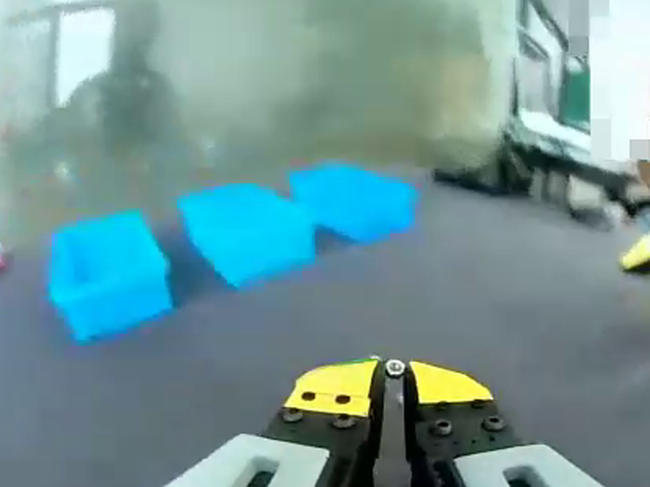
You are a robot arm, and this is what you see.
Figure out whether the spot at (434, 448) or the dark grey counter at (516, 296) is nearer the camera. the spot at (434, 448)
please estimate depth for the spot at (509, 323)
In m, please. 0.272 meters
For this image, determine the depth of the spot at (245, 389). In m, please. 0.220 meters
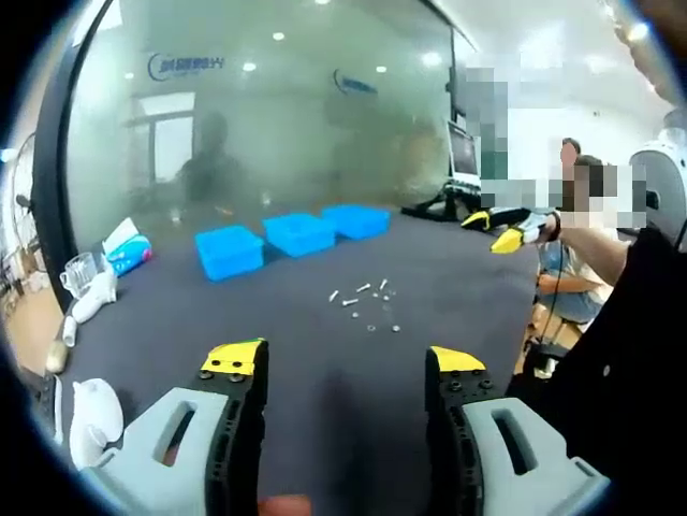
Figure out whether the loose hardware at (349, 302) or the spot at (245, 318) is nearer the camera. the spot at (245, 318)
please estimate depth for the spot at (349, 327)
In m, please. 0.270 meters
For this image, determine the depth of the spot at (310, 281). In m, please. 0.375 meters
